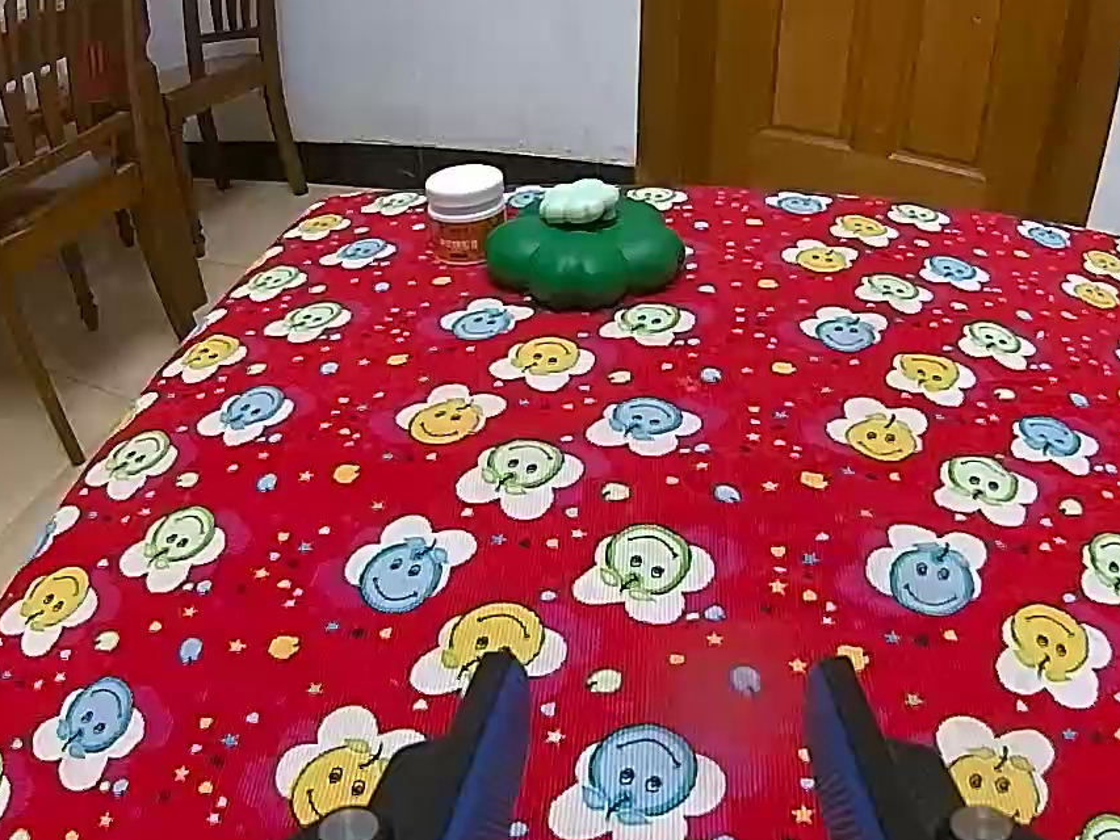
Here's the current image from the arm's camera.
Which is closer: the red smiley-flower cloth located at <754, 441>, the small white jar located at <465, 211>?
It's the red smiley-flower cloth.
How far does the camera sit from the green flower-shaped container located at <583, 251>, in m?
Estimated at 0.359 m.
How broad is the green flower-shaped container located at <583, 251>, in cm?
It's about 9.2 cm across.
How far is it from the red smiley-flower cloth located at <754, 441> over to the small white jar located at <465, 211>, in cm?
I'd say 19.9 cm.
